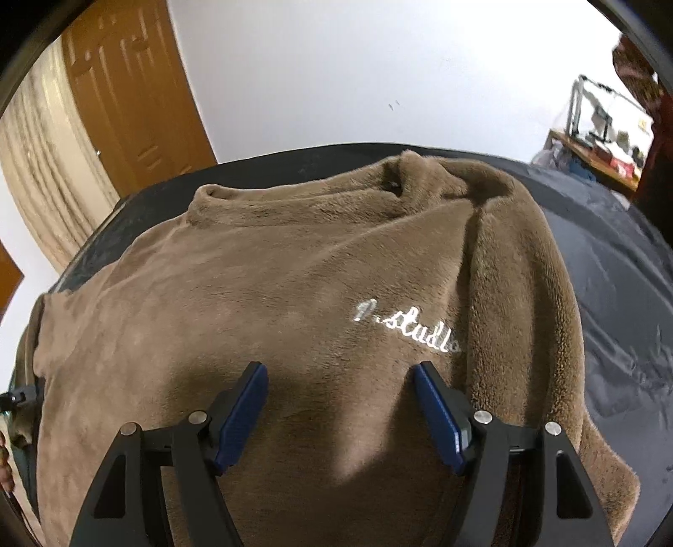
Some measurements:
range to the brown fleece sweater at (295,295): 142 mm
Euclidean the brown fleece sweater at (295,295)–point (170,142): 1688 mm
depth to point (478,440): 61 mm
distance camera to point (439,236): 142 mm
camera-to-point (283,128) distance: 1292 mm
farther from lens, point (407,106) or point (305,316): Point (407,106)
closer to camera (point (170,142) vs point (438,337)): Point (438,337)
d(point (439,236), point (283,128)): 1534 mm
